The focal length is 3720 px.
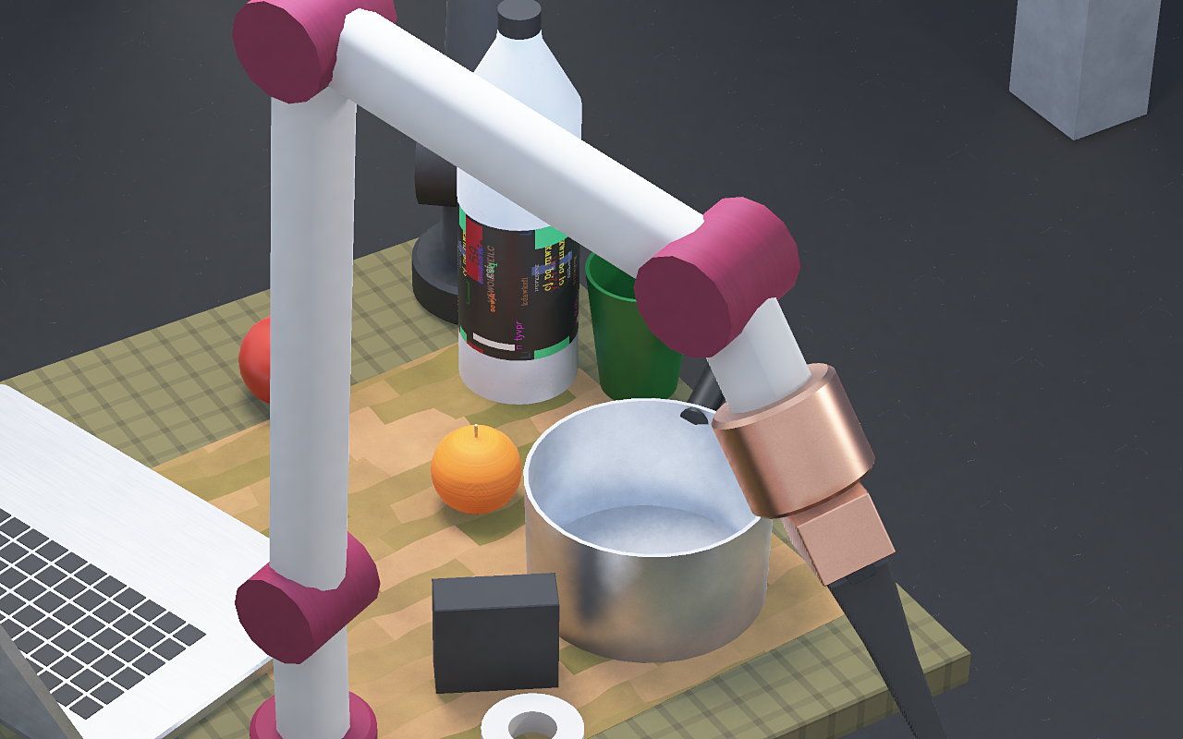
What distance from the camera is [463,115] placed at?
2007mm

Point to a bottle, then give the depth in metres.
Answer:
(517, 247), 2.628 metres

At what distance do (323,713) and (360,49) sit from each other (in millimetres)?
515

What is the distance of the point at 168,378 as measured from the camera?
107.59 inches

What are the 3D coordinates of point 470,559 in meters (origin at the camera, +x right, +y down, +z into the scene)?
(-0.083, 0.131, 2.573)

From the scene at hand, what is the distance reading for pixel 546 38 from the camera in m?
4.681

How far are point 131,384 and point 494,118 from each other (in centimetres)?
78.9

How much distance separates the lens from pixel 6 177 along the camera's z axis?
441.7 centimetres

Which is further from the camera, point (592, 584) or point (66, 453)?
point (66, 453)

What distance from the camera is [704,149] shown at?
448.7cm

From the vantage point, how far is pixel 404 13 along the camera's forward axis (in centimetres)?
472.3

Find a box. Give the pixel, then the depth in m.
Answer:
(495, 633), 2.435 m

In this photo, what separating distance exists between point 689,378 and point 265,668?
1.694 metres

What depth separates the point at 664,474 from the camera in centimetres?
259.9

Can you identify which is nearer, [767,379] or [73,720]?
[767,379]

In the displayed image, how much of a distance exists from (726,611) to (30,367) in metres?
1.793

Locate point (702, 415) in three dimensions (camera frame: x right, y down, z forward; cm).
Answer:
(7.7, 3.1, 255.7)

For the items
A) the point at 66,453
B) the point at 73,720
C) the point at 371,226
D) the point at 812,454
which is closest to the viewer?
the point at 812,454

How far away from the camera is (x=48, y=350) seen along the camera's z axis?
414.8 cm
